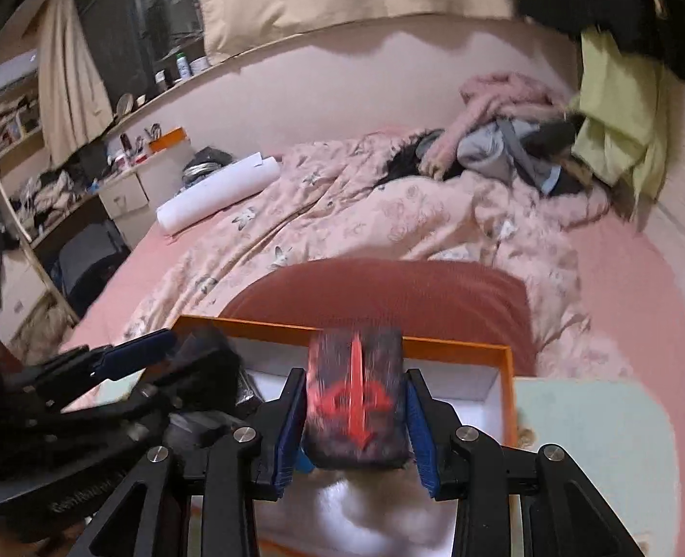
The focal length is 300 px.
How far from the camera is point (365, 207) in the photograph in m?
0.514

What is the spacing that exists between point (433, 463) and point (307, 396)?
53 mm

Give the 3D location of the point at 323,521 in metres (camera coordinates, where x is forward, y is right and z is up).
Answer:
(0.139, -0.013, -0.149)

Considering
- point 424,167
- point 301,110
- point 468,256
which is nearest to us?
point 468,256

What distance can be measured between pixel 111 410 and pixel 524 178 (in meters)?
0.875

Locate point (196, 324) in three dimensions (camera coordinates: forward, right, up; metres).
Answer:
(0.211, -0.114, -0.034)

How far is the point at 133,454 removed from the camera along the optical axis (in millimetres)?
69

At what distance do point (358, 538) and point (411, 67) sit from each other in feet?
4.244

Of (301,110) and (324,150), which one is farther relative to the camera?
(301,110)

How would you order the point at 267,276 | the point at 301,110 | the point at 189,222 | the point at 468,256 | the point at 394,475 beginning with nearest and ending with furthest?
1. the point at 394,475
2. the point at 267,276
3. the point at 468,256
4. the point at 189,222
5. the point at 301,110

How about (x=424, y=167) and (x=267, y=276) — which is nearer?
(x=267, y=276)

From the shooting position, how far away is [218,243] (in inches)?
27.28

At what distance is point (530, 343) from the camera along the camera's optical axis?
259mm

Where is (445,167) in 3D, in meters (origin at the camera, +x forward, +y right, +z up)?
(0.729, 0.271, 0.302)

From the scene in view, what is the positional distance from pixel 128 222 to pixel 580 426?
1.702m

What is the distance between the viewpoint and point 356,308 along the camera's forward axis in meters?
0.260

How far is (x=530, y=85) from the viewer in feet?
2.417

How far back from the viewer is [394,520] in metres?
0.133

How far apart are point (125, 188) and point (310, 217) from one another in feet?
3.424

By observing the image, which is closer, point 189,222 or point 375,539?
point 375,539

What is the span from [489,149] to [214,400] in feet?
2.588

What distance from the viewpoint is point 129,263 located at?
0.932m

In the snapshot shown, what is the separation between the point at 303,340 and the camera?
189 mm
